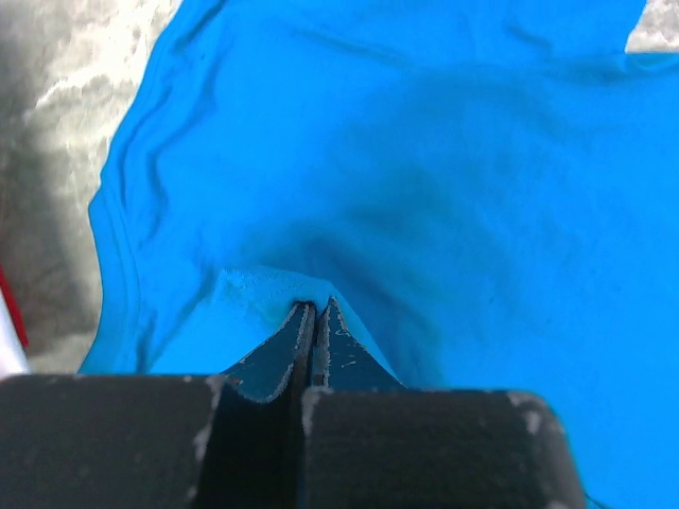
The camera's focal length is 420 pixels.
Operator: Please verify whether the lens is less than 13in from the surface at (414, 313).
Robot: Yes.
Operator: Please verify whether the lens is less than 4in from the surface at (460, 119).
Robot: No.
Operator: Please verify whether the lens is less than 6in from the fabric at (424, 159).
Robot: No.
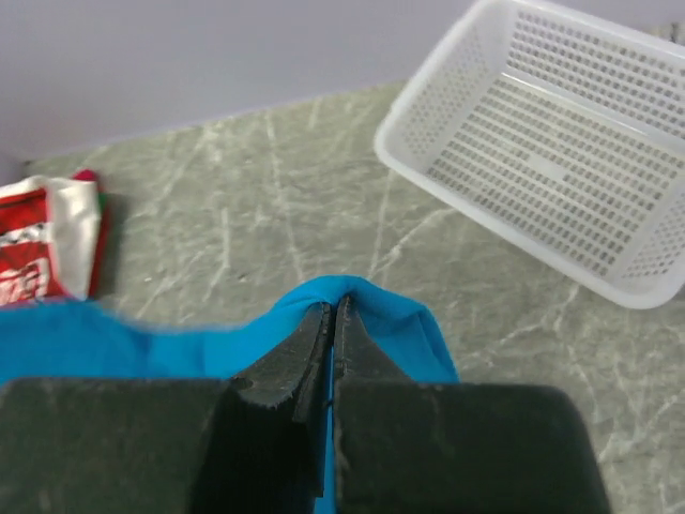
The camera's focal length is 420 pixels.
Operator: Please verify whether the lens is less than 39in from the white perforated basket at (546, 161).
Robot: Yes.
Operator: Please verify whether the lens is less than 70in from the surface at (120, 148).
Robot: Yes.
Operator: Please verify whether the lens is less than 46in from the surface at (463, 117).
Robot: Yes.
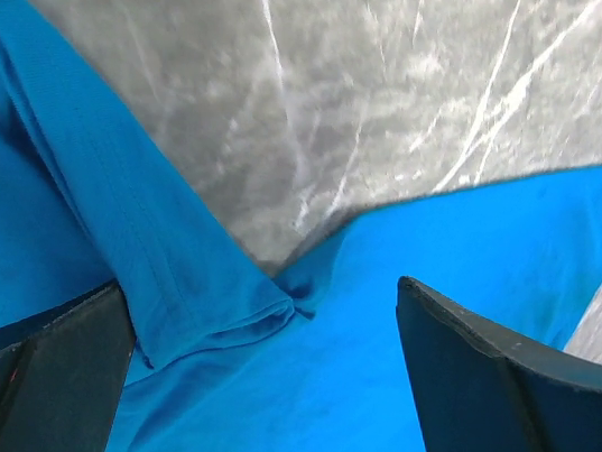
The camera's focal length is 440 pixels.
Operator: Please verify whether the lens is less than 10in from the folded-over sleeve at (132, 241).
Robot: Yes.
Operator: Please verify whether the lens is less than 9in from the surface at (65, 381).
Robot: Yes.
Operator: Please verify whether the lens is less than 1.7in from the surface at (494, 426).
Robot: No.
